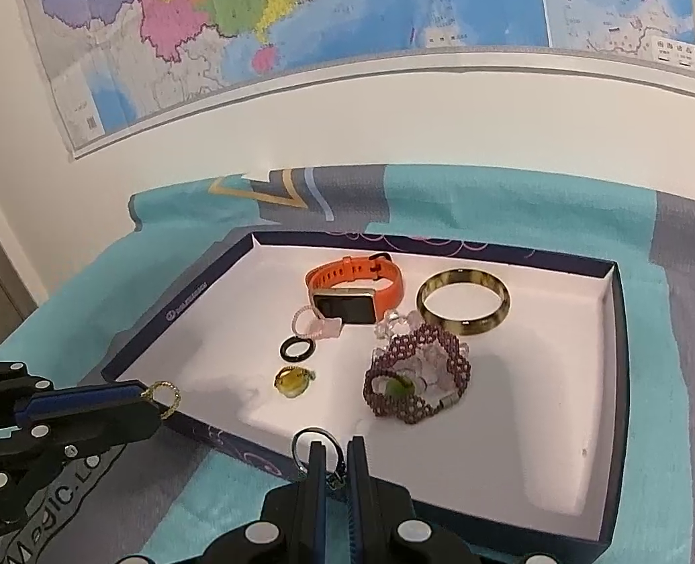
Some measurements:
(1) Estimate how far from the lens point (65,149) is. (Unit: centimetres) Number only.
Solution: 64.2
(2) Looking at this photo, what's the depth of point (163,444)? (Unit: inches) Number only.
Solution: 8.5
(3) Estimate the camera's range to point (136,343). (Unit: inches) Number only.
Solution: 10.3
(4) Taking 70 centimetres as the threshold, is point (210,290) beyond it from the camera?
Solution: no
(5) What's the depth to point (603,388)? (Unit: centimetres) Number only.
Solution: 18.5
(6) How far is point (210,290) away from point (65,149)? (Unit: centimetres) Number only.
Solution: 61.1
